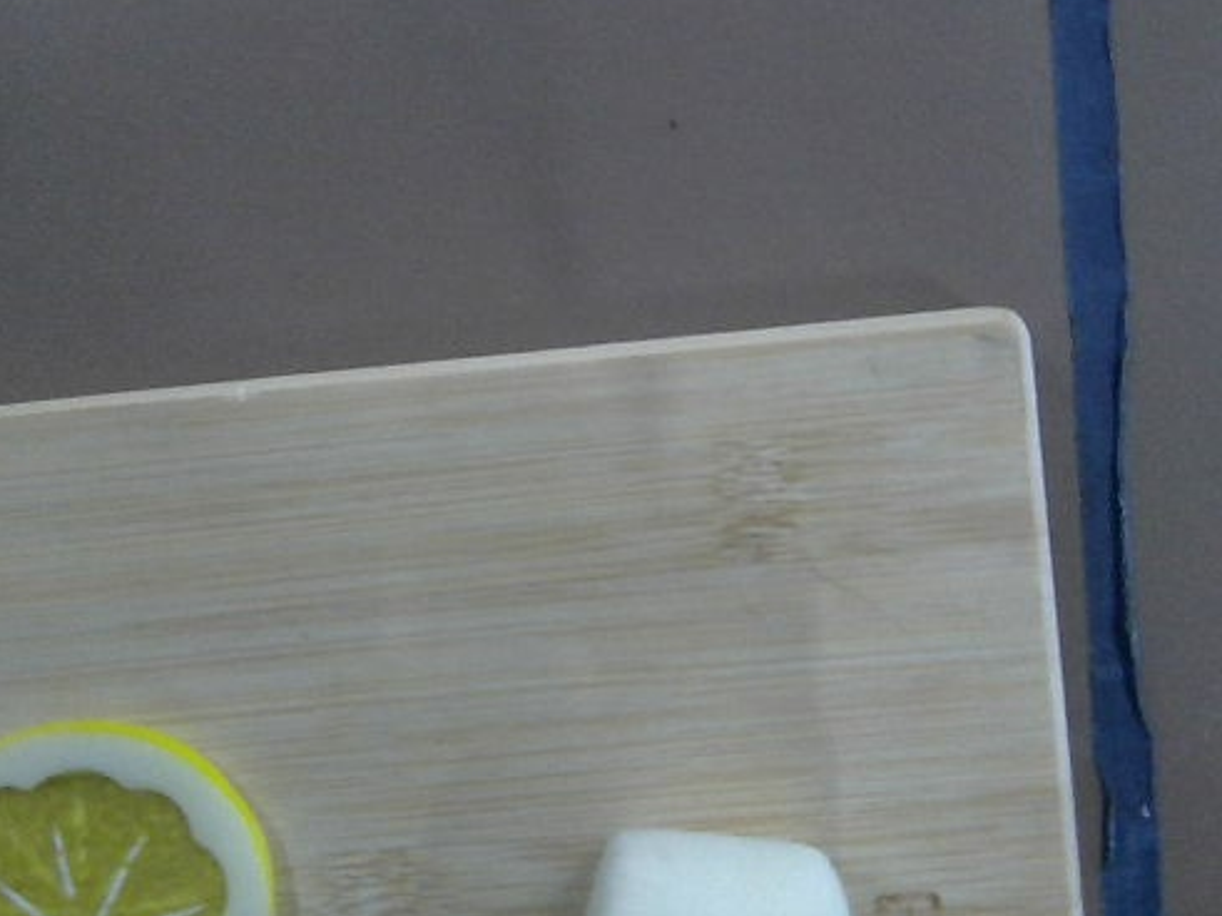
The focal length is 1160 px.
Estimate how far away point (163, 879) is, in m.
0.17
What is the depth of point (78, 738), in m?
0.17
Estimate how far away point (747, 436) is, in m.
0.17
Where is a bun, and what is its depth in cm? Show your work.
Pixel: (710, 899)
Edges: (591, 892), (844, 892)
Apparent size = 844 - 591 = 253 px
Actual size ≈ 3.3 cm
Distance from the camera = focal length × actual size / apparent size = 1160 × 3.3 / 253 = 15.1 cm
